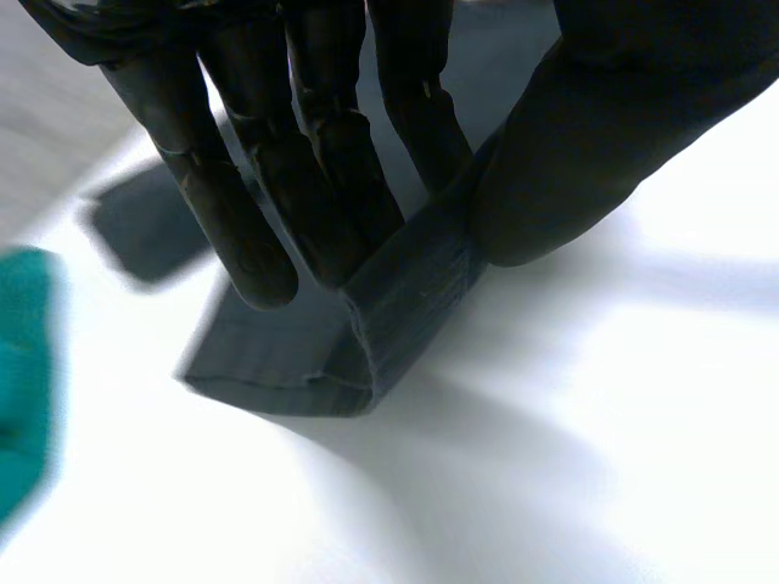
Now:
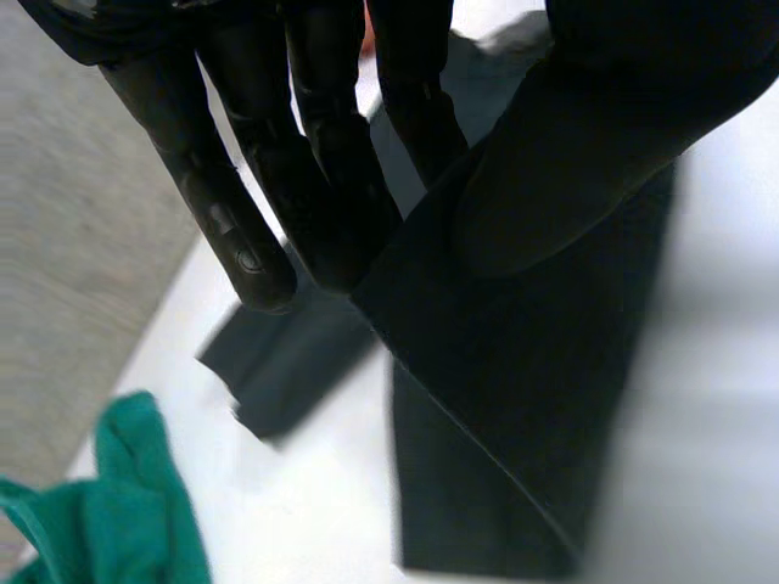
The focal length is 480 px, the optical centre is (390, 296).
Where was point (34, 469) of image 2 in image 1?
out of view
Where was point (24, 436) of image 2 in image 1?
out of view
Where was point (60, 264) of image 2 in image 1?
out of view
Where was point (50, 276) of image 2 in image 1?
out of view
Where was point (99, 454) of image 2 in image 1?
out of view
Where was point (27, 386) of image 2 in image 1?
out of view
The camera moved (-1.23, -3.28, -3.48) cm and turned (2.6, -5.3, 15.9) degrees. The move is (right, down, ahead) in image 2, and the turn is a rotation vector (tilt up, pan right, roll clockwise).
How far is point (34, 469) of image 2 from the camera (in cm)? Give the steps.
In image 1: out of view, so can't triangulate
Estimated depth ~ 66.1 cm
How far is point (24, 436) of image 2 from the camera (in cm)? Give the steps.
In image 1: out of view, so can't triangulate
Estimated depth ~ 65.5 cm
